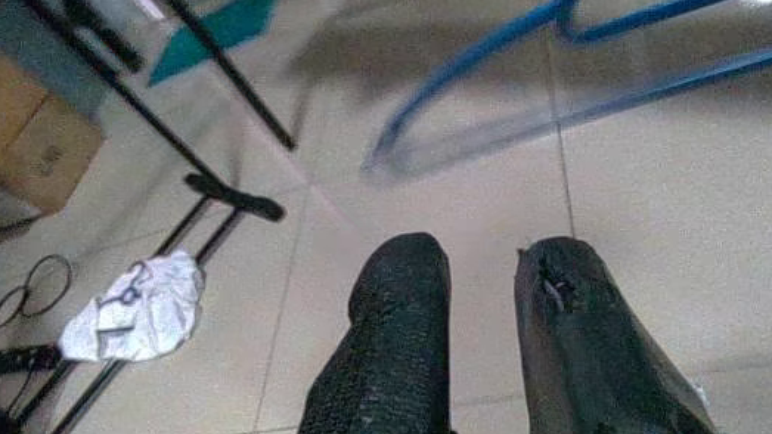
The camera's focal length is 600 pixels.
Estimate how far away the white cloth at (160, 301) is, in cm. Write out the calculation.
Physical size ≈ 27.1 cm
Opposite edges: (89, 361), (200, 268)
Size in the image = √((200 − 89)² + (361 − 268)²) = 145 px
Depth = focal length × physical size / size in the image = 600 × 27.1 / 145 = 112.1 cm
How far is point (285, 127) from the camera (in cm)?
136.7
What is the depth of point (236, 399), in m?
0.970
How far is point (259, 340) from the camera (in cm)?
102.3
